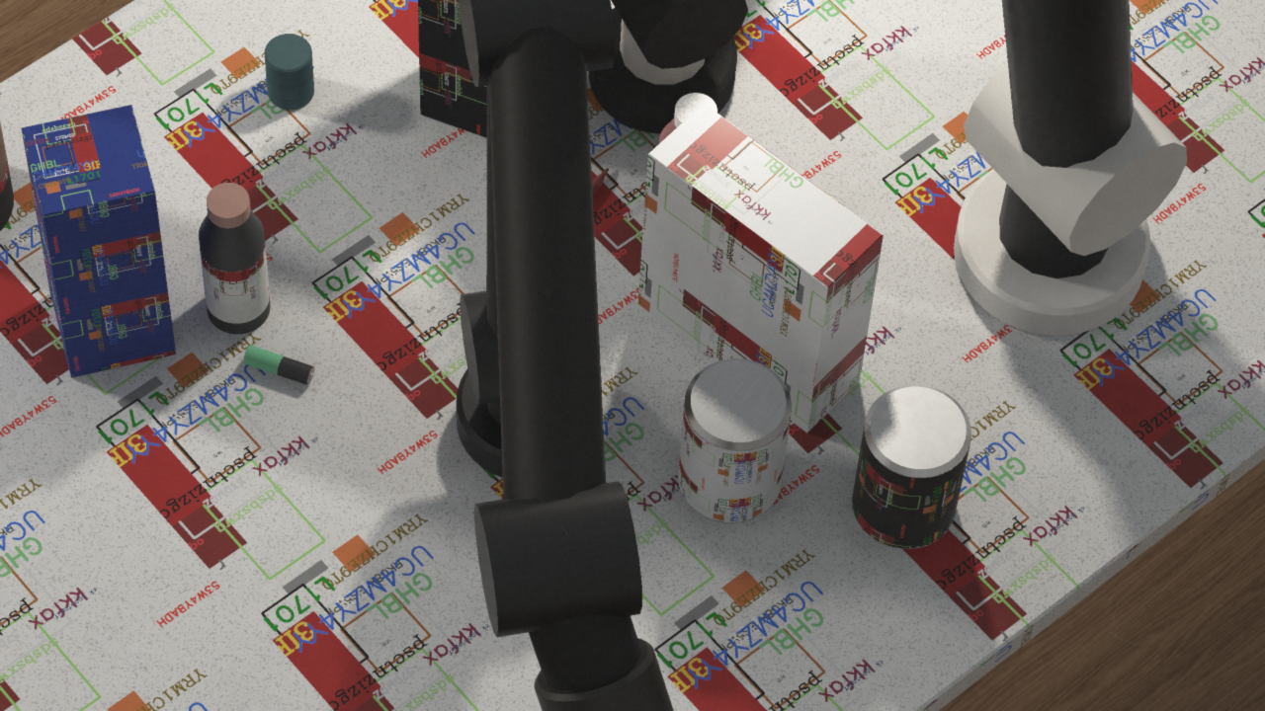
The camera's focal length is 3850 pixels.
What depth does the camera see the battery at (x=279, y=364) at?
~2.76 metres

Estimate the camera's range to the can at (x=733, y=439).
~2.63 metres

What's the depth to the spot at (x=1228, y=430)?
~2.78 metres

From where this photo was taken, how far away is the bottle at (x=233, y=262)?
~2.71 metres

